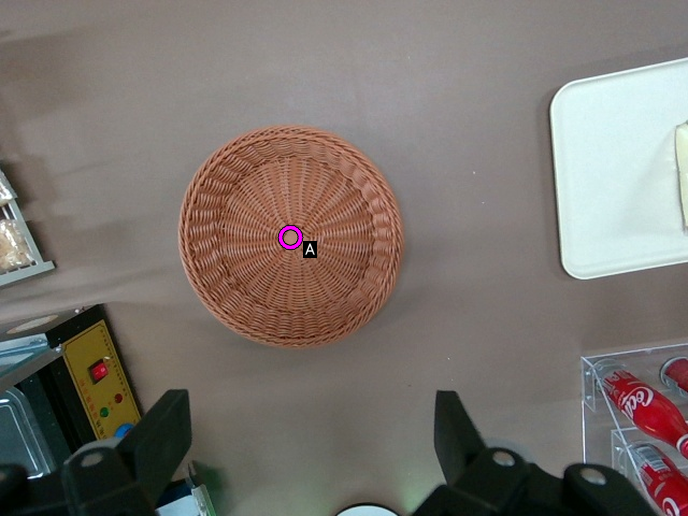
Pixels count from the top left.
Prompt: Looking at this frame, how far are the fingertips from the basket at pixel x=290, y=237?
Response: It's 43.9 centimetres.

